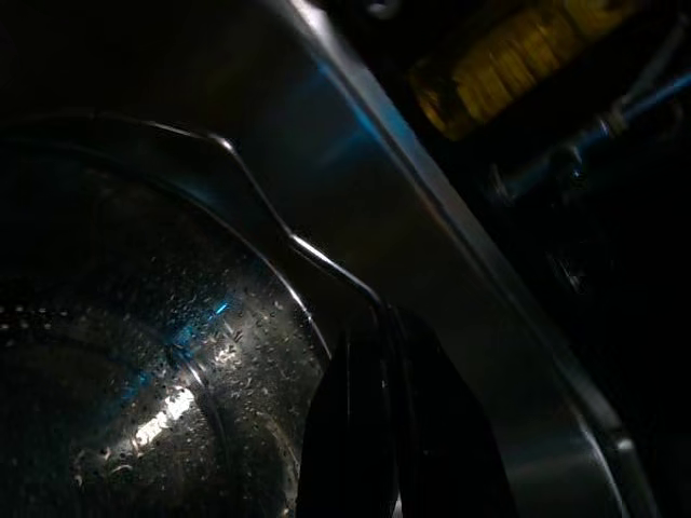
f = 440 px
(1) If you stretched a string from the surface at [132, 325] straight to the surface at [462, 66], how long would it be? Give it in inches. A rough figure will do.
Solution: Approx. 12 in
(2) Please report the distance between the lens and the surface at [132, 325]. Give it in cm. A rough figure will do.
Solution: Approx. 15 cm
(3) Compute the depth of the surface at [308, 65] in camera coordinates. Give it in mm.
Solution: Approx. 319 mm
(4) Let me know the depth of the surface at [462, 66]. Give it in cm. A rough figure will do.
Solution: Approx. 34 cm
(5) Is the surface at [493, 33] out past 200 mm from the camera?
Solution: Yes
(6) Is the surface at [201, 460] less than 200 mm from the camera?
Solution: Yes
